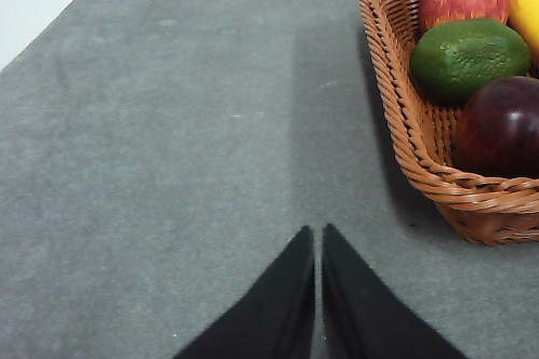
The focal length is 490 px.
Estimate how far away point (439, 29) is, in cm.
33.8
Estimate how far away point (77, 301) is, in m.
0.24
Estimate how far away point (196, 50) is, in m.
0.46
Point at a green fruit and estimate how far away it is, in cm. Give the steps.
Location: (458, 55)
Opposite edges: (416, 80), (517, 32)
Span in the image = sqrt((517 - 416)**2 + (80 - 32)**2) = 112 px
Physical span ~ 7.4 cm
Distance from the camera = focal length * physical span / span in the image = 490 * 7.4 / 112 = 32.4 cm
